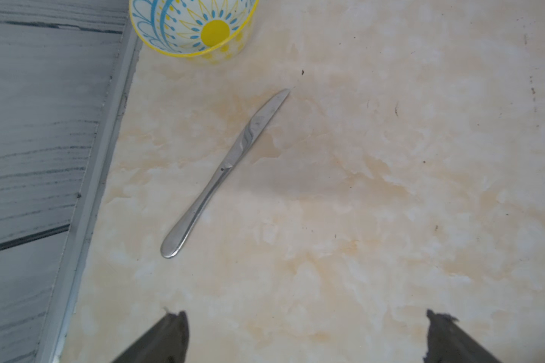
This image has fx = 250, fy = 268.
(1) Is the knife on the gripper's line, within 4.5 cm?
A. Yes
B. No
Solution: B
(2) Forward gap along the approach axis between gripper tips and the knife?
A. 29.5 cm
B. 15.1 cm
C. 7.7 cm
Solution: B
